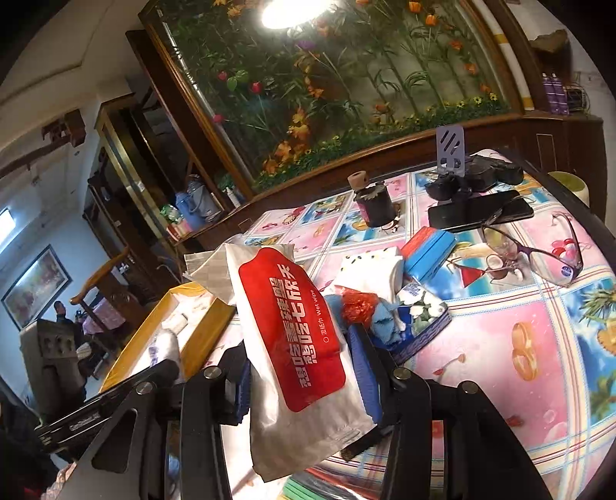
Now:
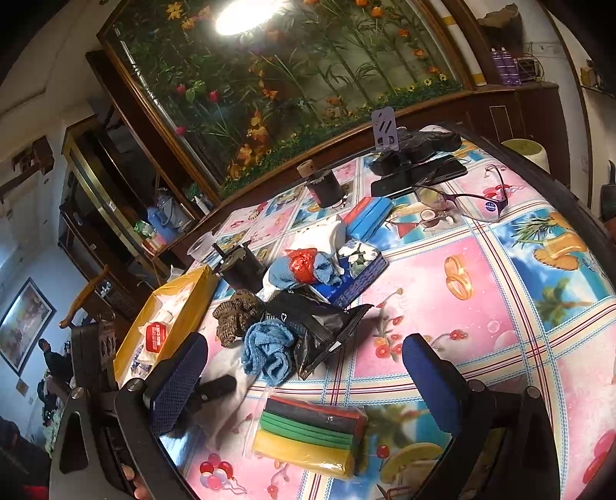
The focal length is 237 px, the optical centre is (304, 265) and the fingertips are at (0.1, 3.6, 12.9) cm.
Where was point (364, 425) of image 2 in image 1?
out of view
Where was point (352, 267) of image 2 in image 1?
[414, 322]
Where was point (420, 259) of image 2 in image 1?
[487, 320]
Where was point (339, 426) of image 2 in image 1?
out of view
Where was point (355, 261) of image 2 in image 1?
[419, 316]
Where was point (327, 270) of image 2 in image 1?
[388, 327]
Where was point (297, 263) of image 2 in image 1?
[353, 312]
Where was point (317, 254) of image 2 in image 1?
[378, 304]
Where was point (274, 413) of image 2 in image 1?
[304, 486]
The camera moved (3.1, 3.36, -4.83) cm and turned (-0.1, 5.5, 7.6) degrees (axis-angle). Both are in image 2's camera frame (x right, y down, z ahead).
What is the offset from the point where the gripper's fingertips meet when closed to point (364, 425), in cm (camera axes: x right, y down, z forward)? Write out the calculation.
Same point in image 1: out of view, so can't triangulate
Estimated depth ≈ 13.1 cm
Right of the camera ≈ 4.1 cm
Down from the camera ≈ 10.9 cm
From the fingertips = (right, down, depth) - fingertips = (4.1, 10.9, 13.1) - (0.1, 3.6, 12.9) = (4.0, 7.3, 0.2) cm
Is that point where the fingertips would close? no
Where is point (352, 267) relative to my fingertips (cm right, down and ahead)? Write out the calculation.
Same point in image 1: (414, 322)
Lens distortion: too large to triangulate
Estimated depth ≈ 23.0 cm
Right of the camera = (x - centre x) * depth / focal length = (352 - 304) * 23.0 / 237 = 4.7 cm
Down from the camera = (y - centre y) * depth / focal length = (267 - 265) * 23.0 / 237 = 0.2 cm
From the fingertips = (right, down, depth) - fingertips = (4.7, 0.2, 23.0) - (0.1, 3.6, 12.9) = (4.6, -3.4, 10.1) cm
Is that point where the fingertips would close? no
